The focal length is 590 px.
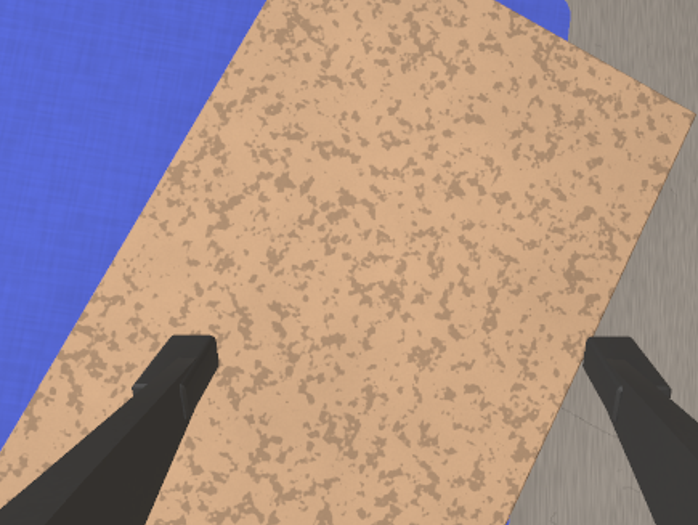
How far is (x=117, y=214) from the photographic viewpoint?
234 millimetres

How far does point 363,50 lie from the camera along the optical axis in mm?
195

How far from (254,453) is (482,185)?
4.37 inches

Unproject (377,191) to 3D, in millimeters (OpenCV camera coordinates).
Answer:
(10, -23, 190)

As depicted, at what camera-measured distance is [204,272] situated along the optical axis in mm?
185

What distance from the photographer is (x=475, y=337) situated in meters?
0.18

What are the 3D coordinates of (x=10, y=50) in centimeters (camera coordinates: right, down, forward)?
(-13.0, -8.1, 24.0)

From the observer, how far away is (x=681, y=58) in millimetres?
250

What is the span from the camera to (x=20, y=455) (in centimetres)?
17.7

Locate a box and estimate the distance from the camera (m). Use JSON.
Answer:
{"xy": [355, 312], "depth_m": 0.185}

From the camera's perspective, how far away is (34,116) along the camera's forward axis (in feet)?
0.78

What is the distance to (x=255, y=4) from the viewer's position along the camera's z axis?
0.807 feet
